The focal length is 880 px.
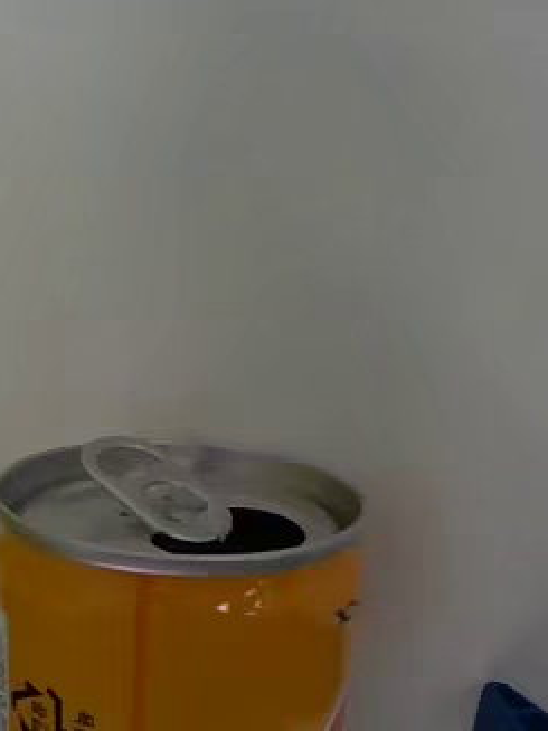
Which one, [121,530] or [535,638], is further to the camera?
[535,638]

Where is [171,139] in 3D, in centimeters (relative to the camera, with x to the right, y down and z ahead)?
(-1.7, -3.6, 14.4)

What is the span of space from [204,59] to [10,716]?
10.1 cm

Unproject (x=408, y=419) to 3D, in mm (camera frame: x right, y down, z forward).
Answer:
(20, 8, 138)

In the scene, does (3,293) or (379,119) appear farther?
(3,293)

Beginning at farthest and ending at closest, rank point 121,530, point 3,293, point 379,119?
point 3,293 > point 379,119 > point 121,530

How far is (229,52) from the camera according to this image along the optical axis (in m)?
0.14

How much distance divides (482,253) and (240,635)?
0.07 m

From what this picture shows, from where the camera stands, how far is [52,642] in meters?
0.10

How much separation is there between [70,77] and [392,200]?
57mm

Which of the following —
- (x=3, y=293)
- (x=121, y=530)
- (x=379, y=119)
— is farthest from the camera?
(x=3, y=293)

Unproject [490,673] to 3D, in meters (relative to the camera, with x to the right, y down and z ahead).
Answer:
(0.034, 0.049, 0.139)

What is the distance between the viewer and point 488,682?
0.448 ft

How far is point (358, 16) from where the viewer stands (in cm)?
13.3

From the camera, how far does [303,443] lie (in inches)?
5.64

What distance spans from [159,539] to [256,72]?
0.07 metres

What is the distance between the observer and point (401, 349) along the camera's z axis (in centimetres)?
13.7

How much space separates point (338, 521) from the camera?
0.459 feet

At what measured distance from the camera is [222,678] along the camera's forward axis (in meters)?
0.10

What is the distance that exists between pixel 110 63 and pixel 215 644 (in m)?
0.10

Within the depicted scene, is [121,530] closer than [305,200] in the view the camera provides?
Yes

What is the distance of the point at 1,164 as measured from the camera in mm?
154
